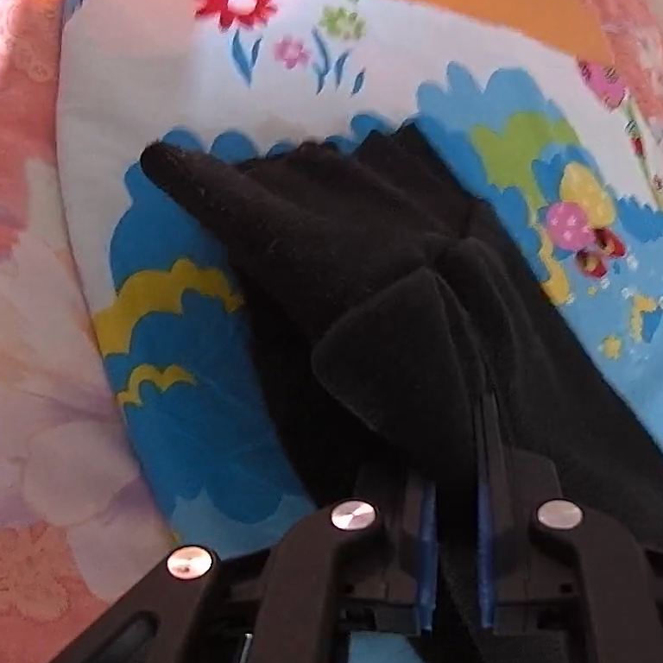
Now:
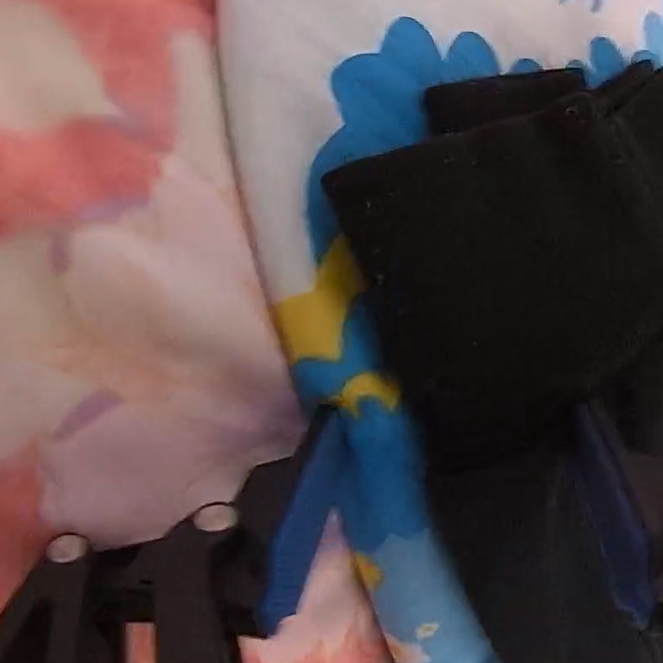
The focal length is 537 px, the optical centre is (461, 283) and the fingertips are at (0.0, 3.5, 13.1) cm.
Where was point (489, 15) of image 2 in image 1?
[248, 114]
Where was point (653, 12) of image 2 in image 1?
[429, 82]
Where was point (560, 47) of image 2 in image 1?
[318, 128]
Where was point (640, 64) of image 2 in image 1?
[404, 127]
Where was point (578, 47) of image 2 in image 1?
[338, 124]
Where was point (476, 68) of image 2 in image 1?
[237, 156]
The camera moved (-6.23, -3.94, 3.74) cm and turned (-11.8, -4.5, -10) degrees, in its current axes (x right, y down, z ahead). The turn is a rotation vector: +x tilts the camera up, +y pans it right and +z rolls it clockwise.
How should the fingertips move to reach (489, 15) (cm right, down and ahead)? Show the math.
Match in image 1: (248, 114)
Lens distortion: too large to triangulate
Depth ≈ 14.1 cm
Right of the camera ≈ 0.8 cm
Down from the camera ≈ -7.8 cm
From the fingertips = (right, down, depth) − fingertips = (0.8, -7.8, 14.1) − (0.0, 3.5, 13.1) = (0.8, -11.3, 1.0) cm
Between the fingers? no
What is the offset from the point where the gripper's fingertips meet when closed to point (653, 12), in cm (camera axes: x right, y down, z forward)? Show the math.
Match in image 1: (429, 82)
Lens distortion: too large to triangulate
Depth ≈ 21.7 cm
Right of the camera ≈ 9.0 cm
Down from the camera ≈ -12.7 cm
From the fingertips = (right, down, depth) − fingertips = (9.0, -12.7, 21.7) − (0.0, 3.5, 13.1) = (9.0, -16.2, 8.6) cm
Between the fingers? no
